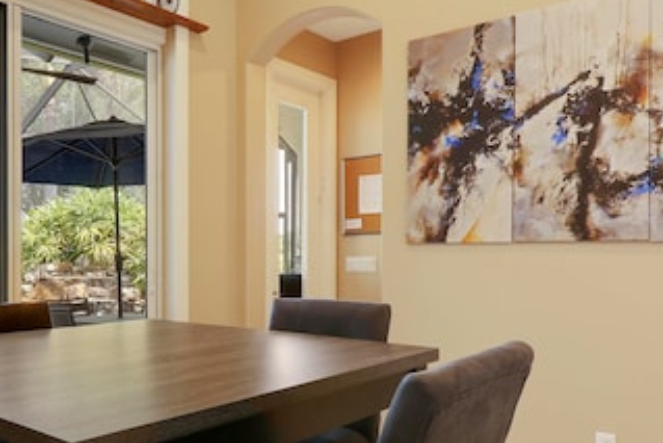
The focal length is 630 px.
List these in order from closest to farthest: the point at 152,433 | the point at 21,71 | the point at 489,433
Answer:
the point at 152,433
the point at 489,433
the point at 21,71

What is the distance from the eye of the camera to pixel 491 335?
309 cm

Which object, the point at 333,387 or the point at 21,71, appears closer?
the point at 333,387

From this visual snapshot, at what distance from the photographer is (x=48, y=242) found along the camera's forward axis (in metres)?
2.99

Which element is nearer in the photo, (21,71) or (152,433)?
(152,433)

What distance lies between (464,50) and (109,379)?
8.20ft

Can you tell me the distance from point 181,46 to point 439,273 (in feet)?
6.25

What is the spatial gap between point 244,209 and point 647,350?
2229 millimetres

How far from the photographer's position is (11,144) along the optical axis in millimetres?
2723

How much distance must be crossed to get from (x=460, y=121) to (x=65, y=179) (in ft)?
6.56

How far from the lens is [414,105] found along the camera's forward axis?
10.8ft

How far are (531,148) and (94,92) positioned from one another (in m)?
2.22

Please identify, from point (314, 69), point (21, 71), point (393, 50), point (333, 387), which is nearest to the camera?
point (333, 387)

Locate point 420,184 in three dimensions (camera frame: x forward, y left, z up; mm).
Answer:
(3265, -414, 176)

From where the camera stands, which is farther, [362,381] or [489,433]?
[362,381]

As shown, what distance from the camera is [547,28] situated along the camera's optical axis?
118 inches

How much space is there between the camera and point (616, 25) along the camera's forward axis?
2.85 meters

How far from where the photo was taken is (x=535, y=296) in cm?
298

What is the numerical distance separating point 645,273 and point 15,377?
244cm

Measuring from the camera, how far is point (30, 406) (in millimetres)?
936

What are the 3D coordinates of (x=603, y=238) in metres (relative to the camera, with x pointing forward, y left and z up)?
(2.83, -1.08, -0.08)

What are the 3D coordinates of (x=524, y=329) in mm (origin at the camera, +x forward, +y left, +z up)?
(3001, -837, -496)

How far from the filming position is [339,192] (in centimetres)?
515
